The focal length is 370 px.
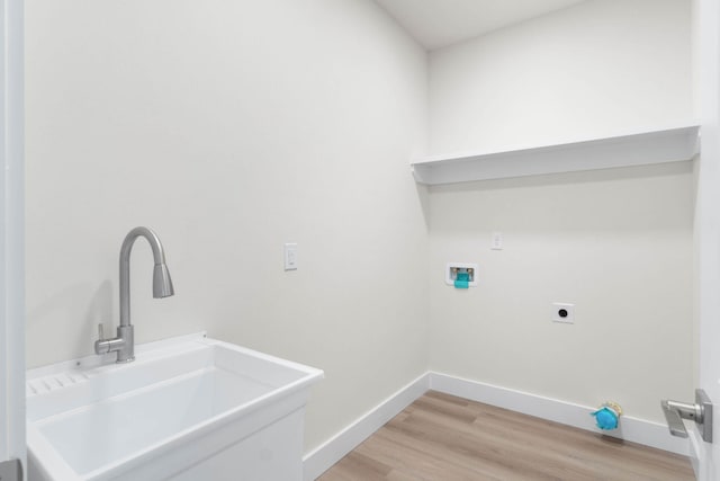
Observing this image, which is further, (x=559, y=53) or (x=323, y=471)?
(x=559, y=53)

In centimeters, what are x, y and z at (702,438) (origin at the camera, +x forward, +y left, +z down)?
(65, -60, 35)

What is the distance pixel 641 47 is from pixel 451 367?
229cm

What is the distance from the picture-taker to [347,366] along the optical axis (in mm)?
2025

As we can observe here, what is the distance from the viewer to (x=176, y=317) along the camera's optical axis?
124cm

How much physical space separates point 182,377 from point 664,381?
239cm

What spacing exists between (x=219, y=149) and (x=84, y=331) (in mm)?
733

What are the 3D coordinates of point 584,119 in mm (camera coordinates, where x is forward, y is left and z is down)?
(2223, -1347, -723)

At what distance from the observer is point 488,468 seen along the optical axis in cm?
184

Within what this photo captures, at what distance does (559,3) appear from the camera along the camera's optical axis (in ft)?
7.39

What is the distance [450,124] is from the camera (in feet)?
8.98

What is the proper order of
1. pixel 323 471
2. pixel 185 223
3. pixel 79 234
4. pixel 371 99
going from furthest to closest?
pixel 371 99
pixel 323 471
pixel 185 223
pixel 79 234

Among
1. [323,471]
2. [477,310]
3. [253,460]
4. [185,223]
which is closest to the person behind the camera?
[253,460]

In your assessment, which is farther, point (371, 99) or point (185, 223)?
point (371, 99)

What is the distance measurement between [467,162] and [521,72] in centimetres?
66

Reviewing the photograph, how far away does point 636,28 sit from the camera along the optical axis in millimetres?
2070

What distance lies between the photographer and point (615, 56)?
2.12 m

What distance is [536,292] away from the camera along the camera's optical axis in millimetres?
2393

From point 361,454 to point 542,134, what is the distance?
2.19 metres

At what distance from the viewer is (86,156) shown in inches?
41.1

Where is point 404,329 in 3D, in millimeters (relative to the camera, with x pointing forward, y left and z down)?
(2539, -305, 609)

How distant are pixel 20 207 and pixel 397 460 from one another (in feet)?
6.55
